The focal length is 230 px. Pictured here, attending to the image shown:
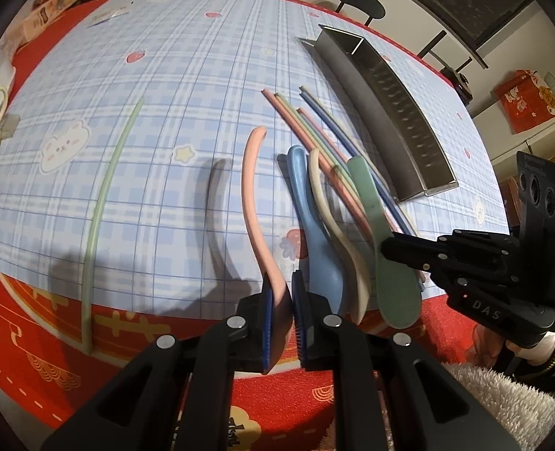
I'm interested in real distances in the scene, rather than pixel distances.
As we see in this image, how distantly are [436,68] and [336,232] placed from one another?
178.3 cm

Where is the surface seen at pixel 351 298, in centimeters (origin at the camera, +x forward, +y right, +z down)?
(15.4, 5.5, 5.4)

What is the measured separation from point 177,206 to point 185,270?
4.8cm

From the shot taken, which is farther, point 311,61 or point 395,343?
point 311,61

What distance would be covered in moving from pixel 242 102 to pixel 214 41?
0.422ft

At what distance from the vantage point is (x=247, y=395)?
0.133 metres

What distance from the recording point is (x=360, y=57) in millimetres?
282

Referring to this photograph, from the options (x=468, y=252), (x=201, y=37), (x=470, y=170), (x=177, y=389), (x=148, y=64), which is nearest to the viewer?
(x=177, y=389)

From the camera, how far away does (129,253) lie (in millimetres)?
136

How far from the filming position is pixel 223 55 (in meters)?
0.208

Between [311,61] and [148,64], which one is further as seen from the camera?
[311,61]

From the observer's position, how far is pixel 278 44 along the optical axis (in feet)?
0.794

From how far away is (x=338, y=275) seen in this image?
0.159 meters

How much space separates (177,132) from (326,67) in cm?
22.6

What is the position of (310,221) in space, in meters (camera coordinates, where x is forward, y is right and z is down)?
(0.177, 0.026, -0.003)

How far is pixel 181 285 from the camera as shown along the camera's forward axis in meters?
0.142

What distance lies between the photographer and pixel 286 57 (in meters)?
0.236

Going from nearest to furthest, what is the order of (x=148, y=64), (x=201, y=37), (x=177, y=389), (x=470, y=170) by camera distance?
1. (x=177, y=389)
2. (x=148, y=64)
3. (x=201, y=37)
4. (x=470, y=170)

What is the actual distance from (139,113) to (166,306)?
0.169 m

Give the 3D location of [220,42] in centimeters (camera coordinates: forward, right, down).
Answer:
(21.4, -7.5, -23.6)

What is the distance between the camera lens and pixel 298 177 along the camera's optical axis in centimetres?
18.0

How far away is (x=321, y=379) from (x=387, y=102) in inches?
14.05

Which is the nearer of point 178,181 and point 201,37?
point 178,181
